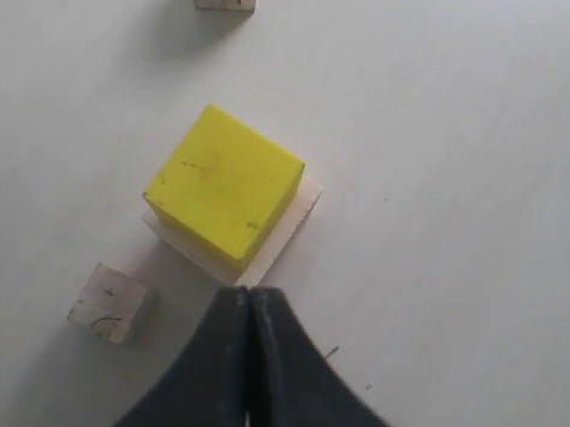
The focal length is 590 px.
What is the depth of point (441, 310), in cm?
41.0
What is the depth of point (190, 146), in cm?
29.4
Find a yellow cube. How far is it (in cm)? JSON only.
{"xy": [228, 183], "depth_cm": 28.9}
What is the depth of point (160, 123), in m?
0.446
